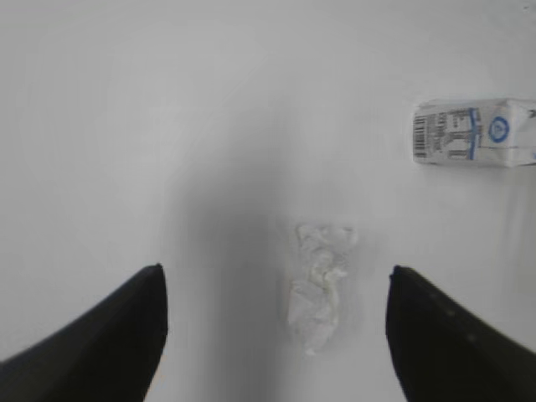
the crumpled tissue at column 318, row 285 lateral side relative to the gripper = right
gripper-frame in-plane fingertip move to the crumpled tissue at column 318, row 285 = 1.3 inches to the right; 4.1 inches down
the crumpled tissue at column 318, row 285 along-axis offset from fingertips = 6.2 inches
